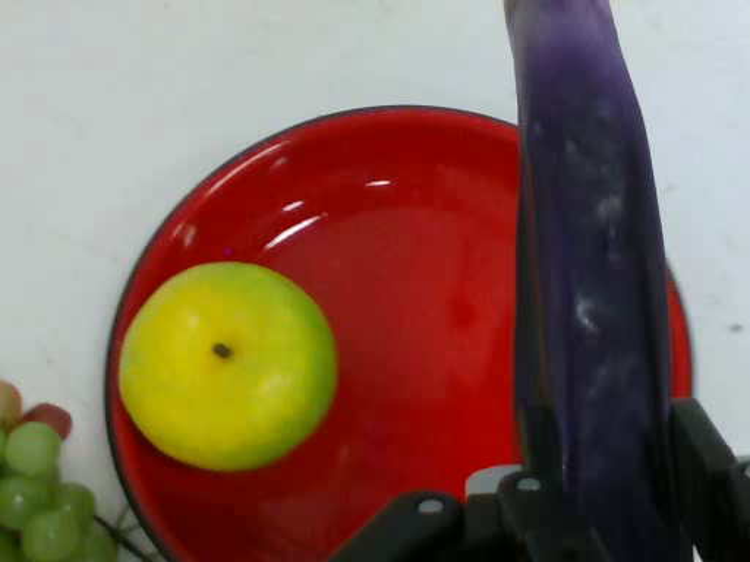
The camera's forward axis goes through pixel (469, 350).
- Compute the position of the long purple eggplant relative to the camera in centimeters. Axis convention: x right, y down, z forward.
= (2.6, -1.5, 19.1)
